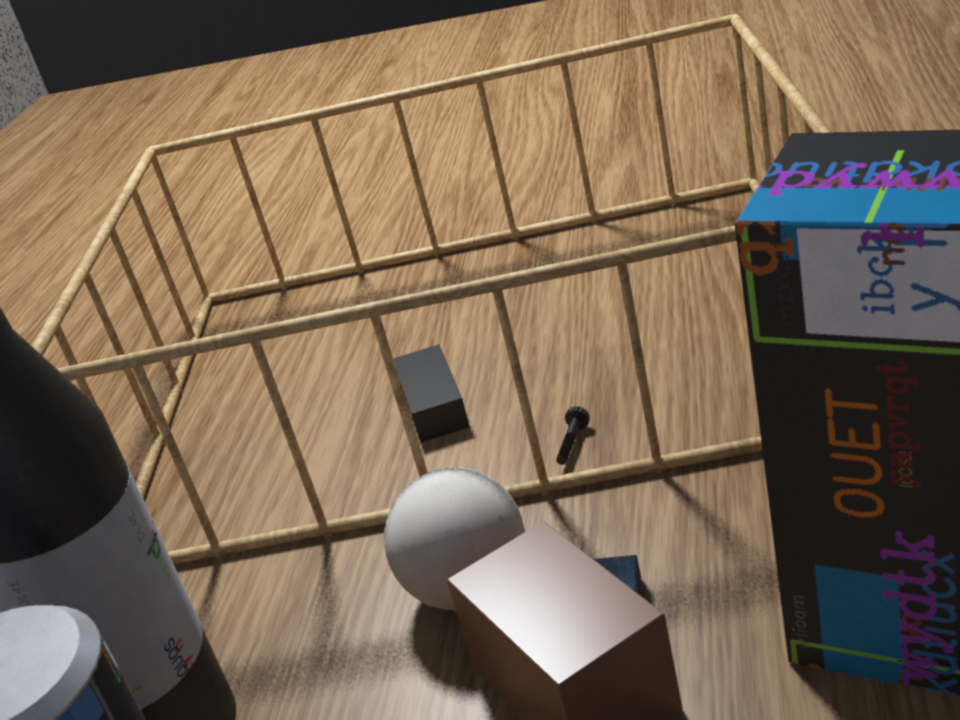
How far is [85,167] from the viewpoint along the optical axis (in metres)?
1.10

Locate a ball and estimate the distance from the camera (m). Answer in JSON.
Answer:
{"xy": [446, 530], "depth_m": 0.455}

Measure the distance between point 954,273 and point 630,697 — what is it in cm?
17.7

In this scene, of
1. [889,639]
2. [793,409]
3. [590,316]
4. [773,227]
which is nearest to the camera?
[773,227]

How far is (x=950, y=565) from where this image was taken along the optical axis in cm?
37.0

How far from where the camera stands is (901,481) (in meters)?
0.36

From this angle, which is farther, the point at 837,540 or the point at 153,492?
the point at 153,492

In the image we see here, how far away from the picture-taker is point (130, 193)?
675mm

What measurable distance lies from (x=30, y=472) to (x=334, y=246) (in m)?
0.47

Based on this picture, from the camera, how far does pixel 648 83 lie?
95.9 cm

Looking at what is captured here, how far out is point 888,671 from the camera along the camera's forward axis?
40.7cm

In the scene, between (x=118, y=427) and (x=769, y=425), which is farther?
(x=118, y=427)

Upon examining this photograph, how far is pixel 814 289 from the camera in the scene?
0.34 m

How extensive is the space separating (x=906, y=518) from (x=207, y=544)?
0.32 m

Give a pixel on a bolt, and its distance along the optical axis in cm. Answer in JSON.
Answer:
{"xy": [575, 423], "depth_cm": 56.7}

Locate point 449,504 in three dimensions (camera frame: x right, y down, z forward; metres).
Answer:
(-0.012, 0.055, 0.459)

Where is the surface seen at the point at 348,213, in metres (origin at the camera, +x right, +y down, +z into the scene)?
(-0.095, -0.106, 0.868)

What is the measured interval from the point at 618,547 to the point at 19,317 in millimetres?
522

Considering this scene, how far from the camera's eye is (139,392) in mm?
632
